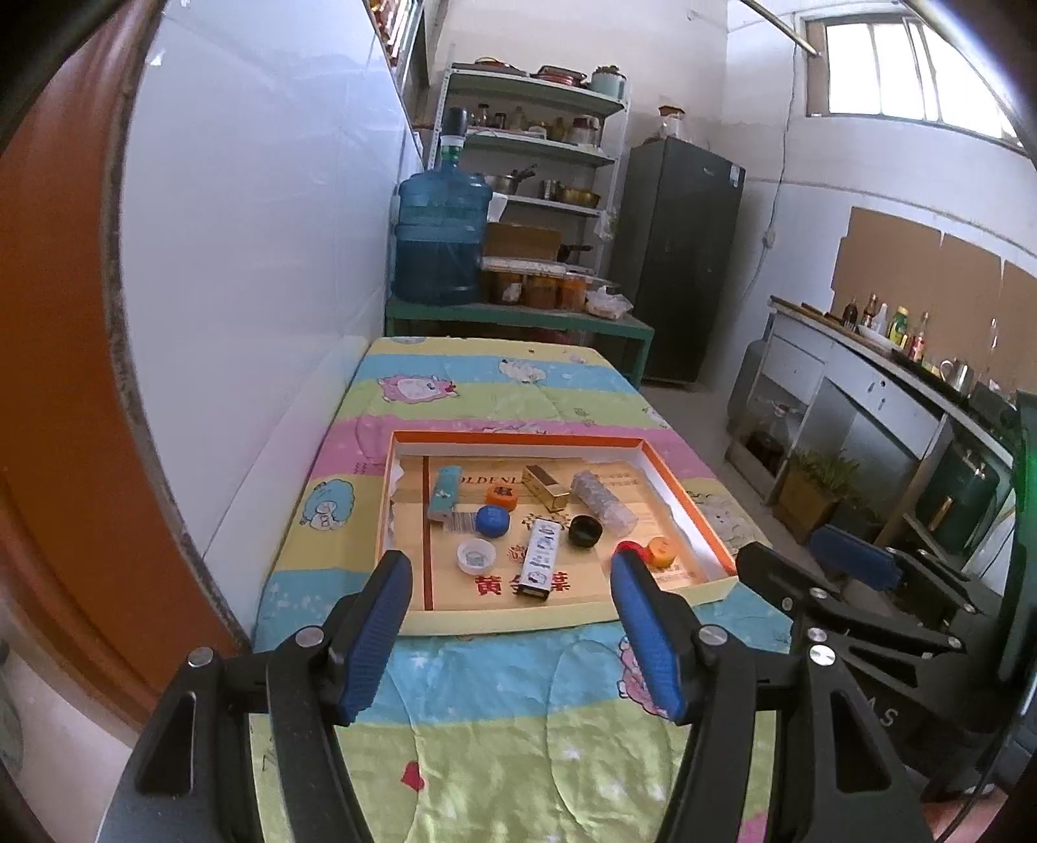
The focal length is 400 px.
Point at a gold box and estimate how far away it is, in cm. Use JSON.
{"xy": [546, 486], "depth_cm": 38.4}
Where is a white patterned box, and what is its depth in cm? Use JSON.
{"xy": [541, 565], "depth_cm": 30.9}
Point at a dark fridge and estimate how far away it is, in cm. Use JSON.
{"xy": [680, 259], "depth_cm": 188.2}
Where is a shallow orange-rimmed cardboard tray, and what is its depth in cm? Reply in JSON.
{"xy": [519, 441], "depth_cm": 44.8}
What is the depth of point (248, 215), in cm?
19.6
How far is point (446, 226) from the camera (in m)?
0.952
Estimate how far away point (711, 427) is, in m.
1.912
